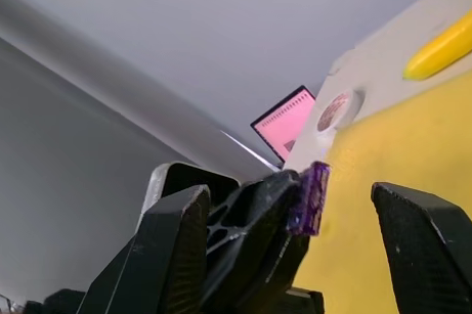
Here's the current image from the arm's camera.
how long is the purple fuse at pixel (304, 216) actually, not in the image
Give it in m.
0.021 m.
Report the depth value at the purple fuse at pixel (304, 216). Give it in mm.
111 mm.
